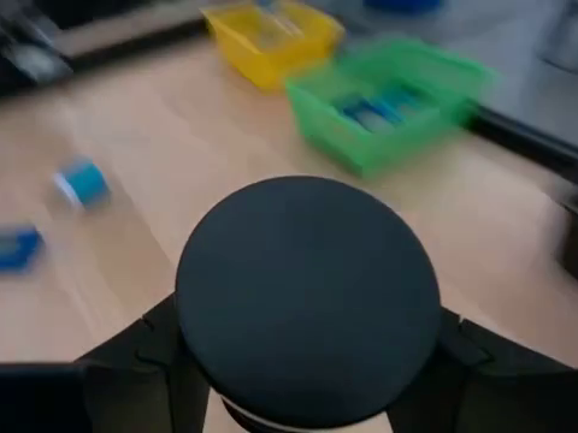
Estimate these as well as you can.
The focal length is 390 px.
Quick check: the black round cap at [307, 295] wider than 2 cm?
Yes.
